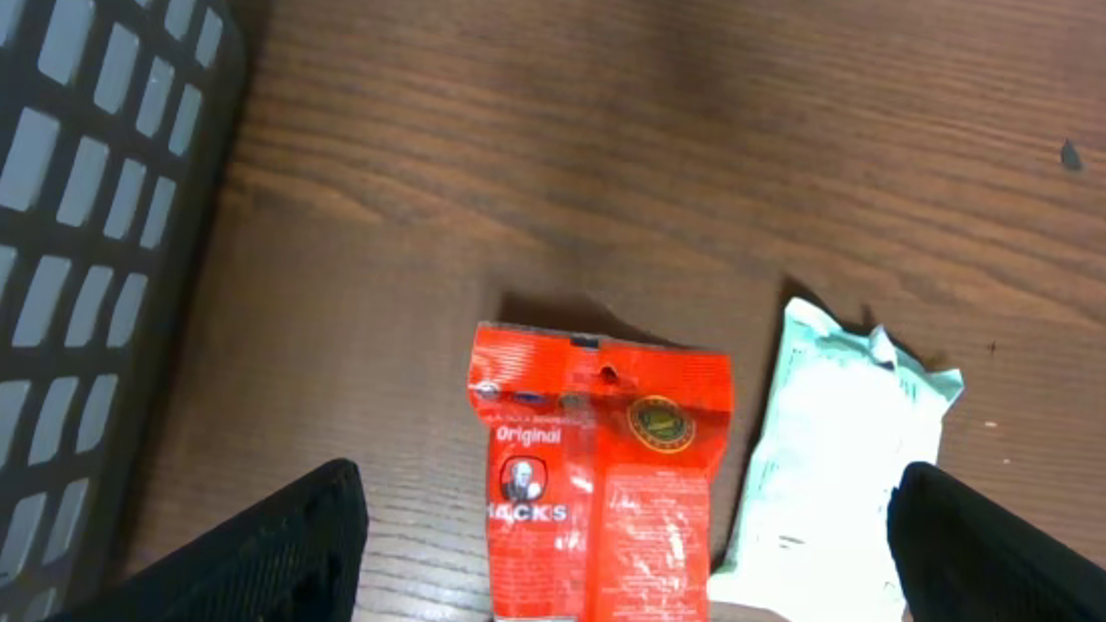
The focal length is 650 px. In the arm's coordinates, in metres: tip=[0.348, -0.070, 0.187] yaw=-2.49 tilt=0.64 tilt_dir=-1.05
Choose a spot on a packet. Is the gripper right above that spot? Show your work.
Packet: pixel (603, 410)
Spot straight below the gripper: (578, 427)
Gap right in the image ≈ 0.010 m
Gap up in the image ≈ 0.006 m
Image right, in the arm's axes = (cos(yaw), sin(yaw)) = (cos(-2.49), sin(-2.49)) = (-0.795, -0.606)
Image up, in the arm's axes = (-sin(yaw), cos(yaw)) = (0.606, -0.795)
Move = gap right · image right + gap up · image up = 0.010 · (-0.795, -0.606) + 0.006 · (0.606, -0.795) = (-0.004, -0.011) m
New position = tip + move = (0.348, -0.070) + (-0.004, -0.011) = (0.344, -0.081) m
Length of the move = √((-0.004)² + (-0.011)²) = 0.012 m
Lined up (within 0.02 m)? 0.012 < 0.02, so yes
